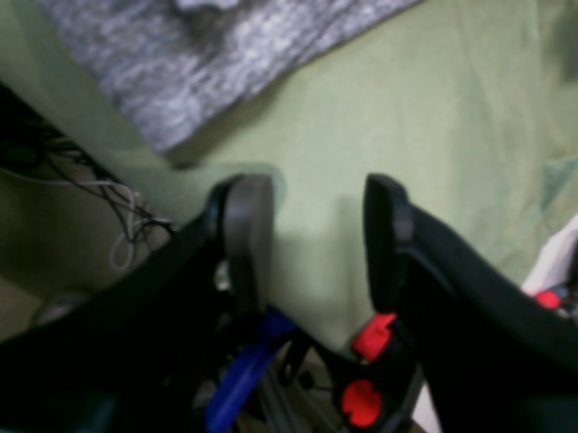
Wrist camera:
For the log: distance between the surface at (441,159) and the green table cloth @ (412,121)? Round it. Approx. 3 cm.
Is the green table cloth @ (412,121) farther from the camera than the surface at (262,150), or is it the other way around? The green table cloth @ (412,121).
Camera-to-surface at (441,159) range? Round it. Approx. 17 cm.
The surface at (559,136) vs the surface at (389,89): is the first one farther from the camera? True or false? True.
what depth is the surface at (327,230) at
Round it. Approx. 14 cm.
